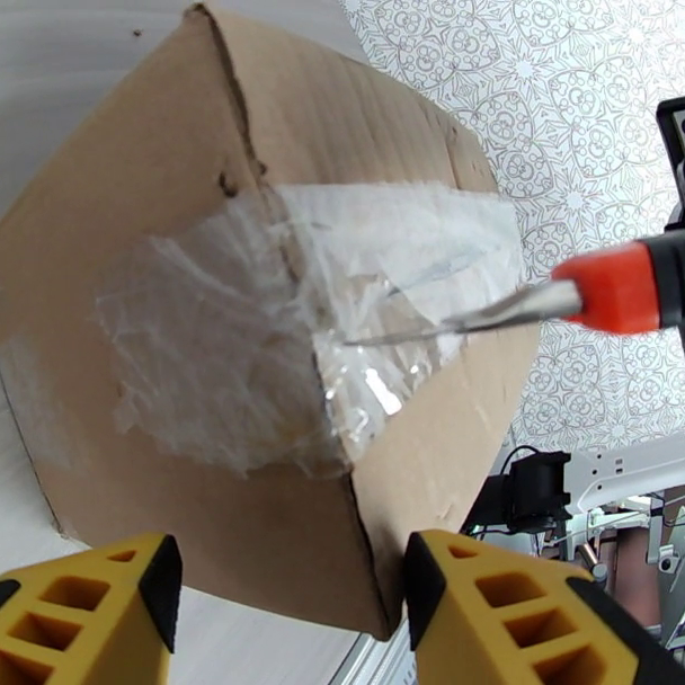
[request] What's the depth of the utility knife located at (597, 295) in this frame? Measure in meters.
[reply] Judging by eye, the utility knife located at (597, 295) is 0.06 m from the camera.
[request] Before approaching the utility knife located at (597, 295), how far must I move horizontally and vertically to be lined up? Measure in meters.
[reply] Aligning the claw with the utility knife located at (597, 295) in the end effector's frame takes 0.04 m to the right and 0.06 m up.
